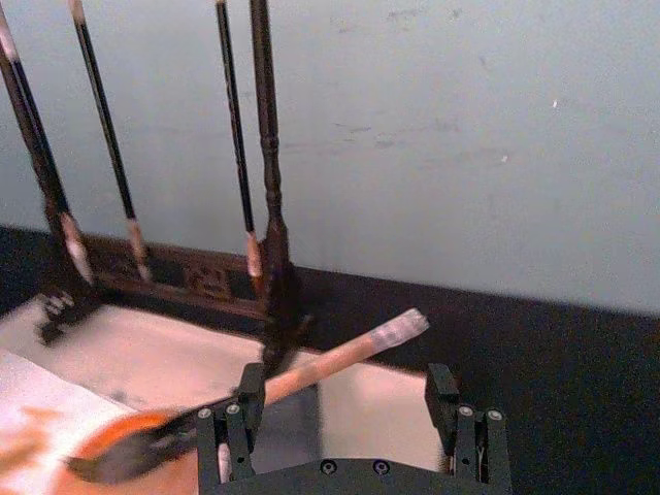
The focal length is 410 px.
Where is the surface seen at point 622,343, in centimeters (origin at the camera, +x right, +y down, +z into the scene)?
(27.4, 8.9, 37.4)

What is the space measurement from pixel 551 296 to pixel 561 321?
0.044 m

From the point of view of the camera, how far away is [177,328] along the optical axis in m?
0.428

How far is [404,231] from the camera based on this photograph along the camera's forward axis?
473 mm

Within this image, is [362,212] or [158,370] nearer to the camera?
[158,370]

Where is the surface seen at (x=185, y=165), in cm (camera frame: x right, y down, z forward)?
(-19.1, -11.0, 54.2)

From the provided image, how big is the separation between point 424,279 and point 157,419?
323 millimetres

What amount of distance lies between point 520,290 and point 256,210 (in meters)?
0.335

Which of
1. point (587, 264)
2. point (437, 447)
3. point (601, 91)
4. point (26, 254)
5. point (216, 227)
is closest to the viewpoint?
point (437, 447)

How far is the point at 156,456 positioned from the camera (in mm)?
245

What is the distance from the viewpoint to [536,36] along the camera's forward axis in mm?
348

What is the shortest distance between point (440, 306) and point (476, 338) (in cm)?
5.9

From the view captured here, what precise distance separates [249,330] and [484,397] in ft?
0.755

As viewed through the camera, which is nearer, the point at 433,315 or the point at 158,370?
the point at 158,370

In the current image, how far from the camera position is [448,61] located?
38.0 centimetres

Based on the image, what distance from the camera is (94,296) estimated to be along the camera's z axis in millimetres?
458

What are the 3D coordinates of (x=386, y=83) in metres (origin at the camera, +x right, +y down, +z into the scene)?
(0.059, -0.166, 0.408)

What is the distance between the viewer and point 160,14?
459mm

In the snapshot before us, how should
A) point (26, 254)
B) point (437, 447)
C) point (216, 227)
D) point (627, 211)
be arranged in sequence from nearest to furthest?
point (437, 447)
point (627, 211)
point (216, 227)
point (26, 254)

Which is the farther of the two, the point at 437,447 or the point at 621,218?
the point at 621,218

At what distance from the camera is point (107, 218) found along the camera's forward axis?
643mm

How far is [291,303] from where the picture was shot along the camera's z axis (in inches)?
14.07

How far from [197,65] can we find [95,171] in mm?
259
